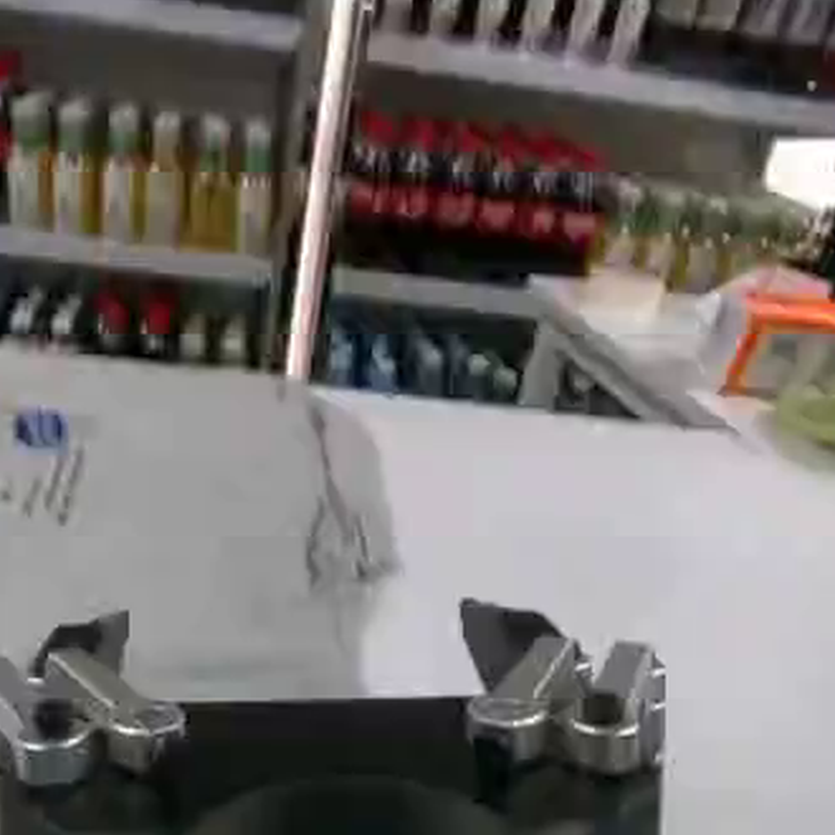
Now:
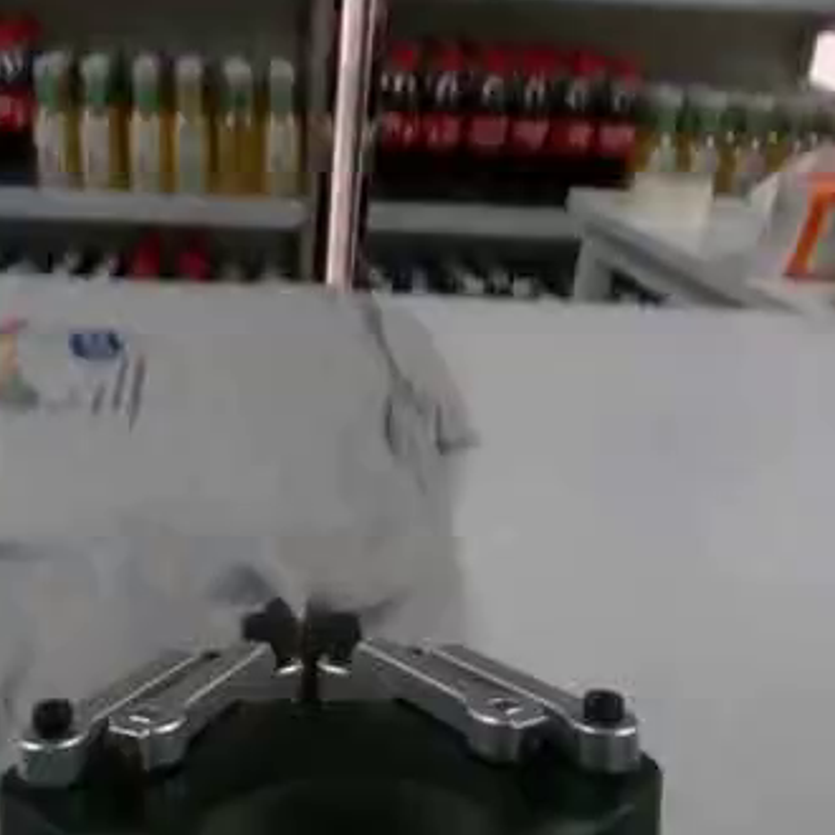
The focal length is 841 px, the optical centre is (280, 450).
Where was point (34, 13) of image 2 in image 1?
[16, 54]
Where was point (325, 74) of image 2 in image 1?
[301, 136]
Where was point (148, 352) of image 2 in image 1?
[88, 442]
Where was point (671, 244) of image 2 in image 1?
[620, 345]
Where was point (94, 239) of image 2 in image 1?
[61, 279]
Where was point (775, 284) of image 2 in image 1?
[713, 397]
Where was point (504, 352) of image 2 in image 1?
[442, 463]
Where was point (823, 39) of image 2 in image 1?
[778, 145]
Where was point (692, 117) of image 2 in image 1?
[650, 213]
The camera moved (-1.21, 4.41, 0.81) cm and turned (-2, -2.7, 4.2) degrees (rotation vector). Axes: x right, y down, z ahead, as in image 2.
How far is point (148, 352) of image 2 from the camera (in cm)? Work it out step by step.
Match in image 1: (88, 442)
Lens distortion: small
With the camera's turn undone = (88, 442) rotated by (2, 2.7, -4.2) degrees = (128, 425)
Disparity in y = 425 - 352 = 73 px
Pixels from centre = 425 - 450 = -25 px
Depth = (focal length * move down - pixels from centre * move ahead) / disparity = (841 * 4.41 - (-25) * 0.81) / 73 = (3708.81 - (-20.25)) / 73 = 3729.06 / 73 = 51.1 cm
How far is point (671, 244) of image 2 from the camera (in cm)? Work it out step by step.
Match in image 1: (620, 345)
Lens distortion: small
With the camera's turn undone = (620, 345) rotated by (2, 2.7, -4.2) degrees = (659, 286)
Disparity in y = 286 - 244 = 42 px
Pixels from centre = 286 - 450 = -164 px
Depth = (focal length * move down - pixels from centre * move ahead) / disparity = (841 * 4.41 - (-164) * 0.81) / 42 = (3708.81 - (-132.84)) / 42 = 3841.65 / 42 = 91.5 cm
